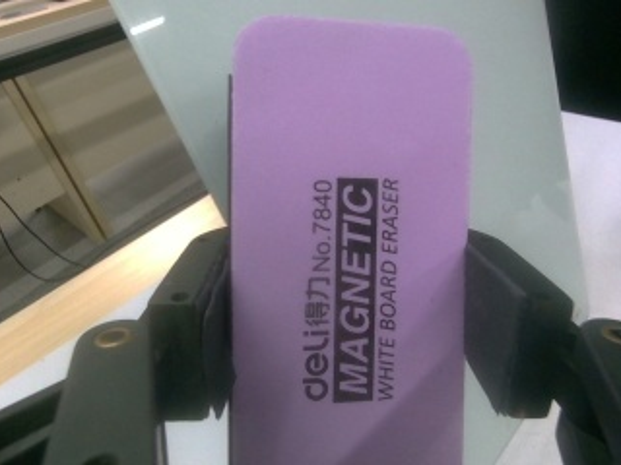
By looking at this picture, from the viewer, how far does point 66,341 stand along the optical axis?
366mm

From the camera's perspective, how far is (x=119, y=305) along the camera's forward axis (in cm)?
39.3

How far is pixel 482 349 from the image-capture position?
7.7 cm

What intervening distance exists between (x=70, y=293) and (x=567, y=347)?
444mm

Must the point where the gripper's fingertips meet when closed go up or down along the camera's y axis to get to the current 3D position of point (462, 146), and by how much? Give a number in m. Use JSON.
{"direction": "up", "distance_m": 0.024}

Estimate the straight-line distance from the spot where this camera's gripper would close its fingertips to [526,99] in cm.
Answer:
17.1

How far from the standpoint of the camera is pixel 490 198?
21.0cm

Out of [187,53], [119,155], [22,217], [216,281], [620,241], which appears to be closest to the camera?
[216,281]

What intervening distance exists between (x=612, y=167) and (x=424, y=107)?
0.459m

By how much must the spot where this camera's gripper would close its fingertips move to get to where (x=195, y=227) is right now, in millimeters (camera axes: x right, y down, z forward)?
(-136, -13, 355)

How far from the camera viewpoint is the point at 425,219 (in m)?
0.080

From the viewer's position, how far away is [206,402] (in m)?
0.067

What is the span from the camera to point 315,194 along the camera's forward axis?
0.076 metres

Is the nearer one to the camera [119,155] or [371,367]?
[371,367]

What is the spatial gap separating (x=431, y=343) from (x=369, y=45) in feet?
0.187

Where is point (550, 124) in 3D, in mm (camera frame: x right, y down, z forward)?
(137, -62, 243)

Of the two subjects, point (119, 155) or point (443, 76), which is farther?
point (119, 155)

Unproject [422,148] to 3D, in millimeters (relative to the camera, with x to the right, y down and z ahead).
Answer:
(21, -16, 80)

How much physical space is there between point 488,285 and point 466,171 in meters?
0.022

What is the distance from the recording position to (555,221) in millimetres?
259

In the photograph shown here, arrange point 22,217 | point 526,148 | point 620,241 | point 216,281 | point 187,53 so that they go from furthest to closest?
point 22,217
point 620,241
point 526,148
point 187,53
point 216,281

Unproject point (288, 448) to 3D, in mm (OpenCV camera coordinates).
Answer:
(-4, 39, 76)

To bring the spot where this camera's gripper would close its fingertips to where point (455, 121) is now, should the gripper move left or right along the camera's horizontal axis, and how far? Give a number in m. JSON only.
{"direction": "right", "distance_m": 0.020}

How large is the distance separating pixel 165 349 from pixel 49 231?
6.339 feet

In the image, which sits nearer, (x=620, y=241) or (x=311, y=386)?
(x=311, y=386)

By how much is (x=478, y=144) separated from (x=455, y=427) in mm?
150

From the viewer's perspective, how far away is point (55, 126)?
132.9cm
